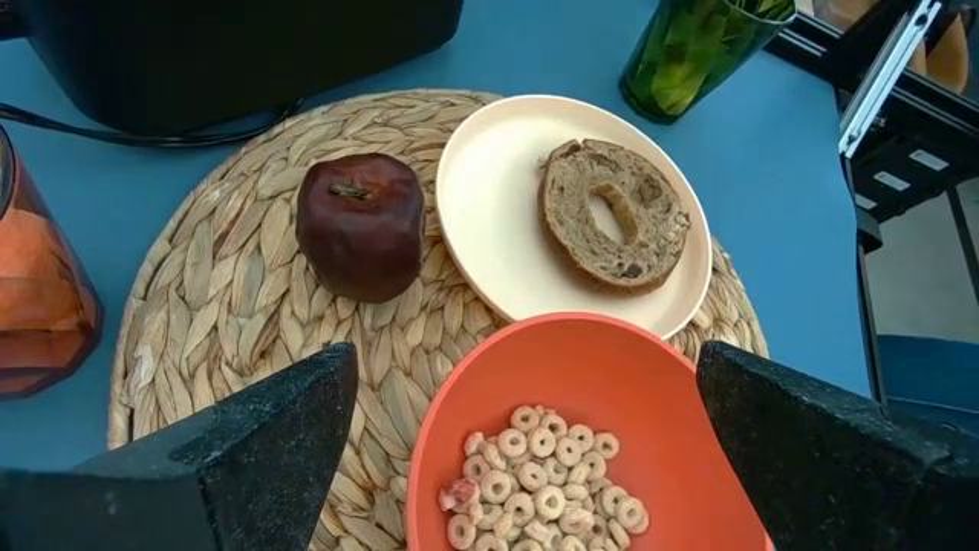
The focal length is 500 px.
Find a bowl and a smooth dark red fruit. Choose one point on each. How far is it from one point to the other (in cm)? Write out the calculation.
Bowl: pixel (578, 365), depth ≈ 23.5 cm
Smooth dark red fruit: pixel (361, 198), depth ≈ 20.8 cm
Difference in the image plane ≈ 12.2 cm
Depth difference = 23.5 - 20.8 = 2.7 cm
Distance = sqrt(difference in the image plane^2 + depth difference^2) = sqrt(12.2^2 + 2.7^2) = 12.5 cm
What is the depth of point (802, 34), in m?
0.54
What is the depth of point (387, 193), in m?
0.21
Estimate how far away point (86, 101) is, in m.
0.24
